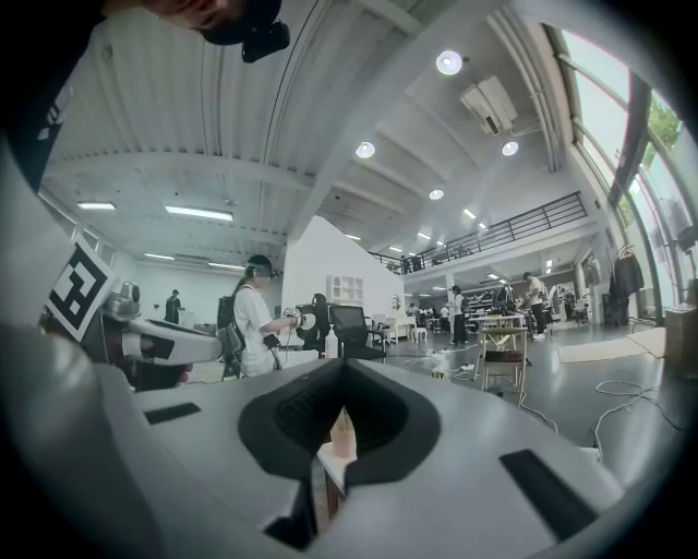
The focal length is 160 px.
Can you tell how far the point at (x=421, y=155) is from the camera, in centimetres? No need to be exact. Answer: That's 444 centimetres.
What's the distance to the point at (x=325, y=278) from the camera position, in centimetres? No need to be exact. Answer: Depth: 405 centimetres.
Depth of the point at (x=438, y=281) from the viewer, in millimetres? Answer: Approximately 5972 millimetres.
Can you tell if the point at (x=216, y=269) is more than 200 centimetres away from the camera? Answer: Yes
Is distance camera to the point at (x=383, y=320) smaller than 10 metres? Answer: Yes
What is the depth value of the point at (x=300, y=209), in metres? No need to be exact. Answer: Roughly 2.39 metres from the viewpoint.
